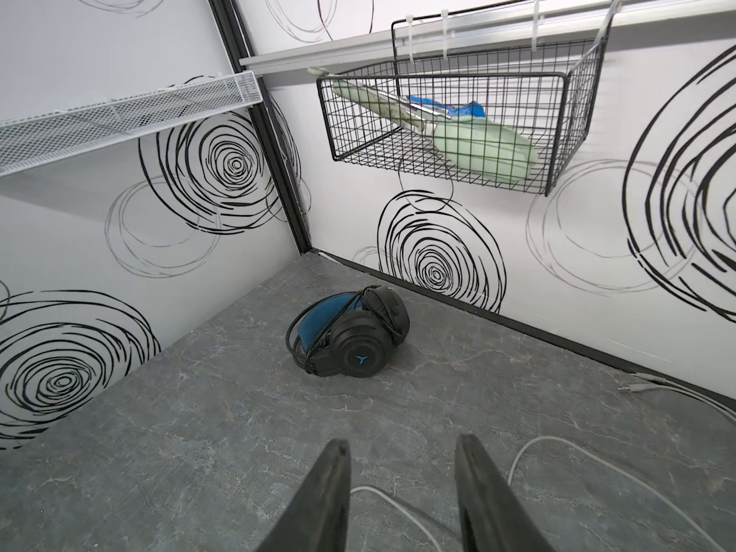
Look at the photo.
Along the approach direction, how far must the gripper still advance to reach the black headphones at (x=354, y=324)?
0.319 meters
In which direction and by how much should the end effector translate sideways to align with the black headphones at (x=354, y=324)?
left by 0.066 meters
